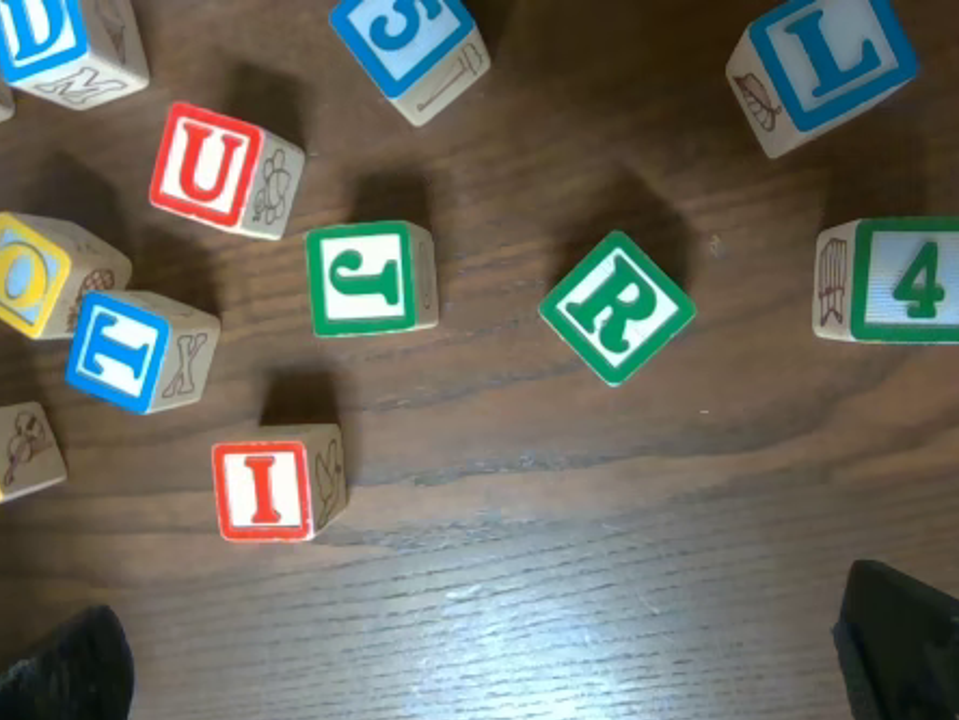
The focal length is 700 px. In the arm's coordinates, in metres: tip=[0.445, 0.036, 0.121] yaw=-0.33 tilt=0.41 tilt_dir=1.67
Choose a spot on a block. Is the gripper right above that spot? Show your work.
Block: at (372, 271)
Spot straight below the gripper: (534, 475)
Gap right in the image ≈ -0.042 m
Gap up in the image ≈ 0.061 m
Image right, in the arm's axes = (cos(yaw), sin(yaw)) = (cos(-0.33), sin(-0.33)) = (0.946, -0.324)
Image up, in the arm's axes = (-sin(yaw), cos(yaw)) = (0.324, 0.946)
Move = gap right * image right + gap up * image up = -0.042 * (0.946, -0.324) + 0.061 * (0.324, 0.946) = (-0.020, 0.071) m
New position = tip + move = (0.445, 0.036) + (-0.020, 0.071) = (0.425, 0.107) m
Distance to move = sqrt((-0.020)^2 + 0.071^2) = 0.074 m
Lined up (within 0.02 m)? 0.074 >= 0.02, so no
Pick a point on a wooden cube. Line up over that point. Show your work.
Wooden cube: at (277, 472)
Spot straight below the gripper: (534, 475)
Gap right in the image ≈ -0.072 m
Gap up in the image ≈ 0.003 m
Image right, in the arm's axes = (cos(yaw), sin(yaw)) = (cos(-0.33), sin(-0.33)) = (0.946, -0.324)
Image up, in the arm's axes = (-sin(yaw), cos(yaw)) = (0.324, 0.946)
Move = gap right * image right + gap up * image up = -0.072 * (0.946, -0.324) + 0.003 * (0.324, 0.946) = (-0.067, 0.026) m
New position = tip + move = (0.445, 0.036) + (-0.067, 0.026) = (0.378, 0.062) m
Distance to move = sqrt((-0.067)^2 + 0.026^2) = 0.072 m
Already lined up (within 0.02 m)? 0.072 >= 0.02, so no
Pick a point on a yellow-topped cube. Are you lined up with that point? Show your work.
Yellow-topped cube: at (46, 262)
Spot straight below the gripper: (534, 475)
Gap right in the image ≈ -0.145 m
Gap up in the image ≈ 0.065 m
Image right, in the arm's axes = (cos(yaw), sin(yaw)) = (cos(-0.33), sin(-0.33)) = (0.946, -0.324)
Image up, in the arm's axes = (-sin(yaw), cos(yaw)) = (0.324, 0.946)
Move = gap right * image right + gap up * image up = -0.145 * (0.946, -0.324) + 0.065 * (0.324, 0.946) = (-0.116, 0.108) m
New position = tip + move = (0.445, 0.036) + (-0.116, 0.108) = (0.329, 0.144) m
Distance to move = sqrt((-0.116)^2 + 0.108^2) = 0.158 m
Lined up (within 0.02 m)? 0.158 >= 0.02, so no
